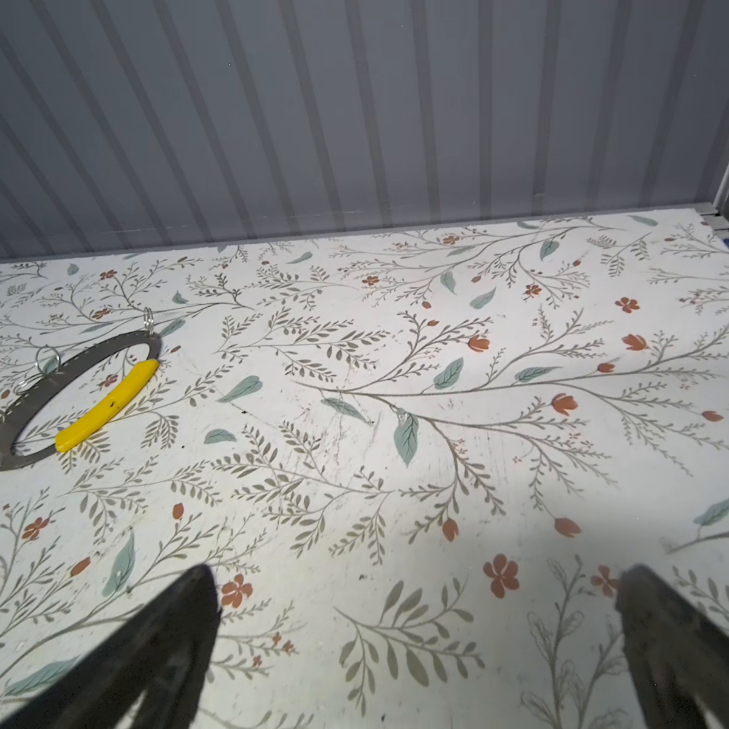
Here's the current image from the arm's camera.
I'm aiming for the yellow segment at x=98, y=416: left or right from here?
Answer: left
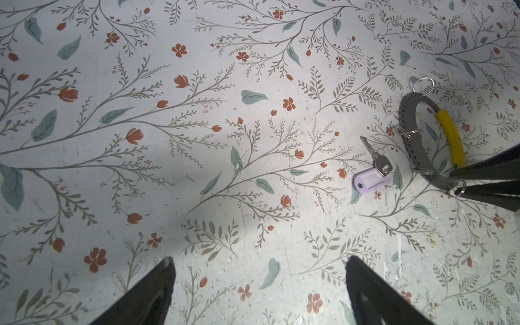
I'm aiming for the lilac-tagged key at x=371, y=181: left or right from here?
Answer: right
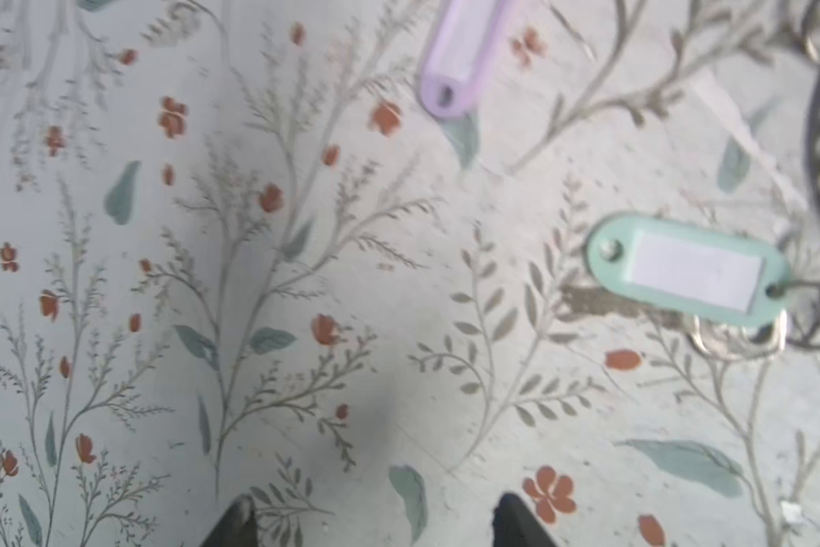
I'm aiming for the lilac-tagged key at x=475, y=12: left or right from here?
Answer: right
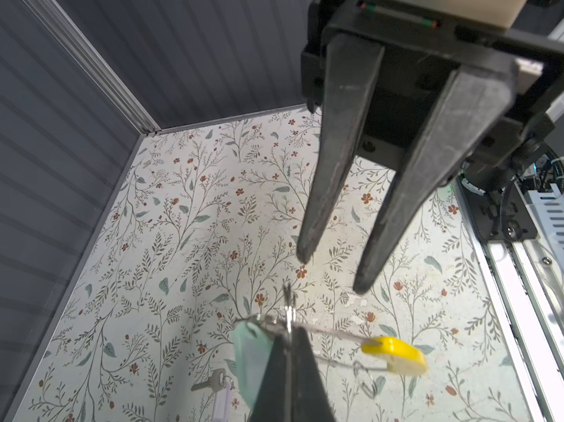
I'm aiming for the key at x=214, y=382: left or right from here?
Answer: left
